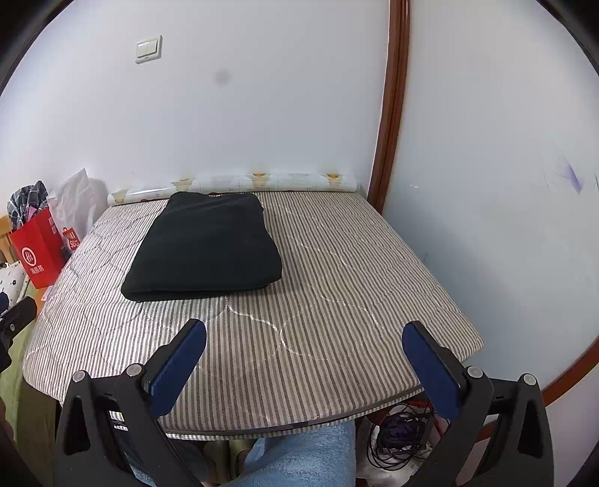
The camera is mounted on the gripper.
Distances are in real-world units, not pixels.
Straight-line distance, pixel (328, 205) to pixel (326, 98)? Answer: About 36.2 centimeters
Distance from camera to pixel (326, 98): does it exceed 39 centimeters? Answer yes or no. Answer: Yes
What distance separates pixel (328, 205) from the camera? Answer: About 67.3 centimeters
